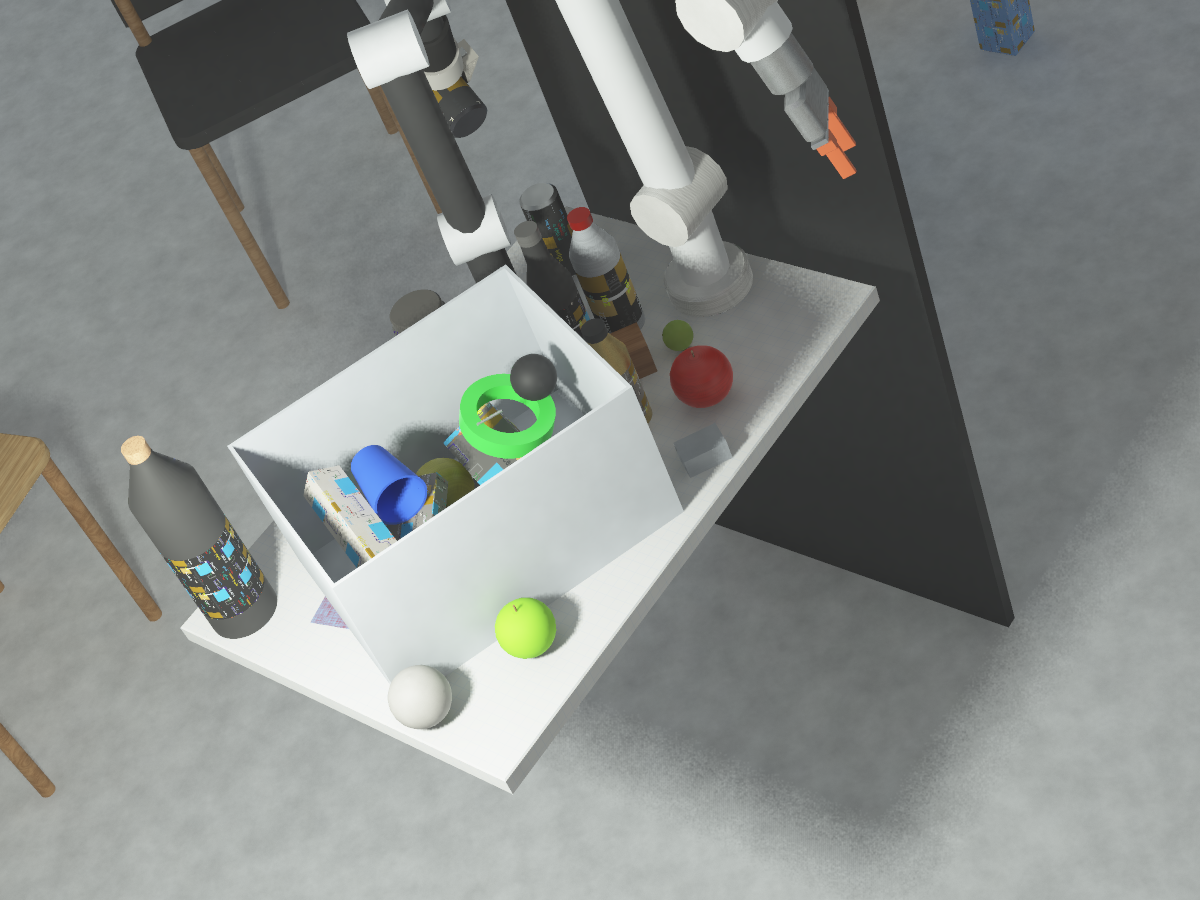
- the ball at x=533, y=377 depth estimate (m): 2.51
- the spot at pixel x=1025, y=513 depth estimate (m): 3.40
- lens-to-cup at x=388, y=485 distance (m): 2.44
- farther from lens, the spot at pixel x=439, y=809 or the bottle at x=602, y=273: spot at pixel x=439, y=809
- the spot at pixel x=775, y=71 camera distance (m): 2.30
- range delta the spot at pixel x=329, y=228 minus the spot at pixel x=626, y=316 (m): 1.74
- the spot at pixel x=417, y=720 distance from lens (m): 2.36
